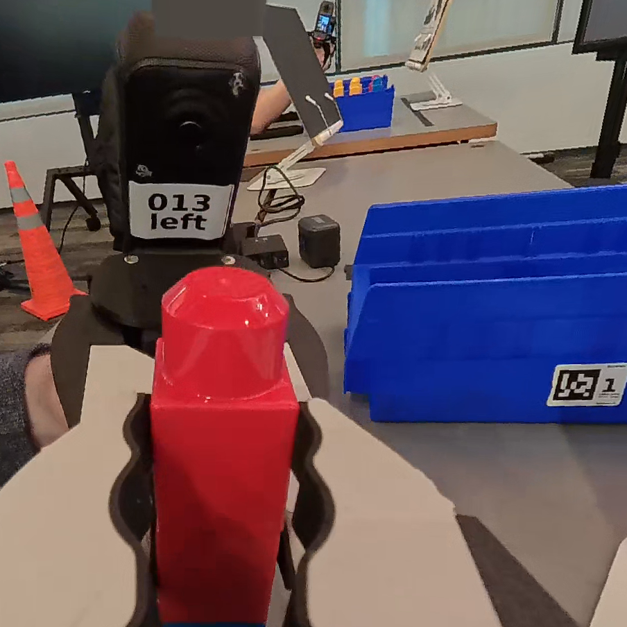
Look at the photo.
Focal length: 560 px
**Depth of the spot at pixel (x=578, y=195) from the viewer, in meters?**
I'd estimate 0.533 m.

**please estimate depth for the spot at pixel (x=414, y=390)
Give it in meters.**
It's about 0.383 m away.

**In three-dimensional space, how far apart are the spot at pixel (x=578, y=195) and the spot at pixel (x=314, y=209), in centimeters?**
My estimate is 74.0 cm.

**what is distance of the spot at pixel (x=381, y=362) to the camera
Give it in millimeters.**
About 375 mm from the camera.

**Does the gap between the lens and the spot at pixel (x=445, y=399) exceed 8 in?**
yes

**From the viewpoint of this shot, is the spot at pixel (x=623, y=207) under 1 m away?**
yes

